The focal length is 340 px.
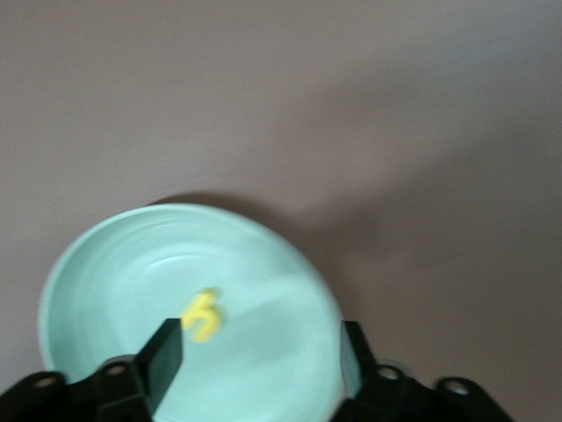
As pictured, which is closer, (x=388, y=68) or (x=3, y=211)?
(x=388, y=68)

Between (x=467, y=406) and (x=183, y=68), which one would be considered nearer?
(x=467, y=406)

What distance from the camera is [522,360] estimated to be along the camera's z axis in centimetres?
23.3

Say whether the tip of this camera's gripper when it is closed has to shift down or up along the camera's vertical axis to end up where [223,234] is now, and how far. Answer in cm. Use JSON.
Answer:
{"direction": "up", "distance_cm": 5.0}

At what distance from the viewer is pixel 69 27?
211 mm

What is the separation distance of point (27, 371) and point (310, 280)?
241 millimetres

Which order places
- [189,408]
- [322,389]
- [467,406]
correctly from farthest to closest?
[189,408] → [322,389] → [467,406]

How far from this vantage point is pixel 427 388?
11.1 cm

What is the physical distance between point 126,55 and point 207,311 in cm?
17.5

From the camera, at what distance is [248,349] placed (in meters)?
0.24

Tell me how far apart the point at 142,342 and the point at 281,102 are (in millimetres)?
196

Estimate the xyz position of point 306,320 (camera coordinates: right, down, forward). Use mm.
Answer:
(15, 70, 224)

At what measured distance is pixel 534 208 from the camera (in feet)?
0.69

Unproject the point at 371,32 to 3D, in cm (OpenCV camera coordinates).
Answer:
(5.2, -10.6, 19.8)

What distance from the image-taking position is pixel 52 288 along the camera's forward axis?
0.23 meters

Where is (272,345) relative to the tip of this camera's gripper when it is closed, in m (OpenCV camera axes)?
(0.003, 0.029, 0.074)

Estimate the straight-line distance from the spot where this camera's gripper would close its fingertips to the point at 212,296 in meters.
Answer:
0.08

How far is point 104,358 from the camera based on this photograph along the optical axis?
0.25m

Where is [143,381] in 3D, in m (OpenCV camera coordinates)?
(-0.047, 0.056, 0.114)

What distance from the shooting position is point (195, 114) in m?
0.22

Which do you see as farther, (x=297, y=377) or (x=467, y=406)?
(x=297, y=377)

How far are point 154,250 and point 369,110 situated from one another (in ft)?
0.55

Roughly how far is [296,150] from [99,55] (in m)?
0.14

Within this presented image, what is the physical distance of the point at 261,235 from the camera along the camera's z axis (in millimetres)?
211

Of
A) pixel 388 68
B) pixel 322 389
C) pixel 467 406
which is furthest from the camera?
pixel 322 389

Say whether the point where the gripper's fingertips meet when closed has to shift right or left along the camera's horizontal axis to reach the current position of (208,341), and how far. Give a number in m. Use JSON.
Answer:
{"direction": "left", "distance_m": 0.044}

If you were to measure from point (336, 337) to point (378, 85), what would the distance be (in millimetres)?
157
